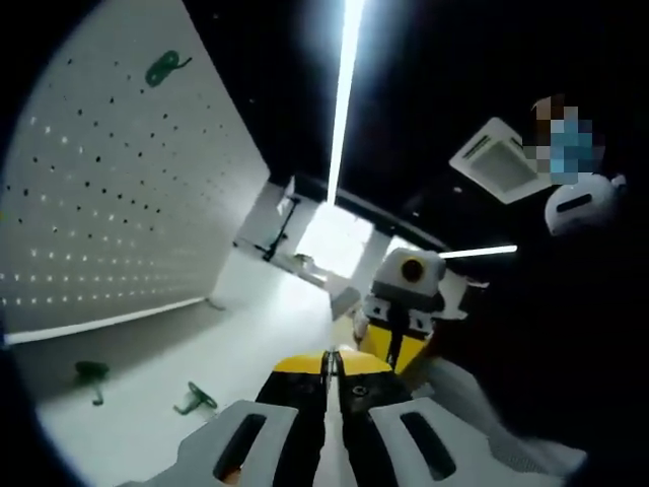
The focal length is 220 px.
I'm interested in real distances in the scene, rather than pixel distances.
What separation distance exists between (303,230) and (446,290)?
4.150m

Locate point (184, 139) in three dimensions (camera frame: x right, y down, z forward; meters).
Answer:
(-0.186, -0.141, 0.206)

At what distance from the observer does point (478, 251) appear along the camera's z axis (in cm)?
363.8

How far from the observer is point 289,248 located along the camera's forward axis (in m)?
5.177

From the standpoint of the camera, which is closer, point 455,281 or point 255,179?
point 255,179

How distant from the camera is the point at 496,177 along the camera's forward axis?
5.345 feet

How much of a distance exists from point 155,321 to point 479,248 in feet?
16.243

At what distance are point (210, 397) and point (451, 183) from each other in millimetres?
3368

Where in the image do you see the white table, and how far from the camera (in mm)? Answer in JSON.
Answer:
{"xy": [254, 325], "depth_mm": 502}

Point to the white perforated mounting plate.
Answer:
(122,203)

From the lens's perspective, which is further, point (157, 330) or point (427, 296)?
point (157, 330)

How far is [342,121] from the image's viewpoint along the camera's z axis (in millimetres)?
2249

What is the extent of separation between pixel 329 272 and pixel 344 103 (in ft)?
12.723

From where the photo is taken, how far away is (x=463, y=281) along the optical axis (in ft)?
17.007

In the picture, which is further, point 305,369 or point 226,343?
point 226,343

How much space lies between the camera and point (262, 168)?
474 mm

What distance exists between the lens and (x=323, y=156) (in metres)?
3.638

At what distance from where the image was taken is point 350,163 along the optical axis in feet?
12.030

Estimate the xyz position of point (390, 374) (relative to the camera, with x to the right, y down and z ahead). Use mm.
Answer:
(26, 53, 77)
